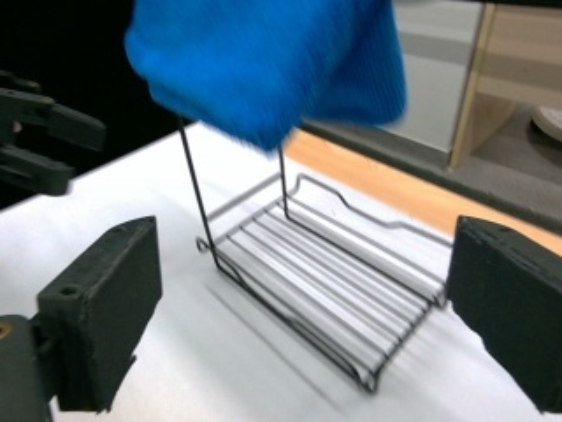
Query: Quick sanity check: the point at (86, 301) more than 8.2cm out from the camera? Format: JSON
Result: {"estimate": false}
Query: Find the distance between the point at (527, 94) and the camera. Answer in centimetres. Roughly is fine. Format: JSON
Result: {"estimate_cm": 124}
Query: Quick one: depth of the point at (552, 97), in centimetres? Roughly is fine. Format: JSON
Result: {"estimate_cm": 119}
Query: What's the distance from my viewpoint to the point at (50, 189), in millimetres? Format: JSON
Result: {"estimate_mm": 240}
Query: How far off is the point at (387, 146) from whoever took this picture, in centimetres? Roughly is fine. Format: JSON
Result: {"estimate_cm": 169}
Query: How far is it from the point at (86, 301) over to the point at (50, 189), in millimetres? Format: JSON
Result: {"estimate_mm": 214}
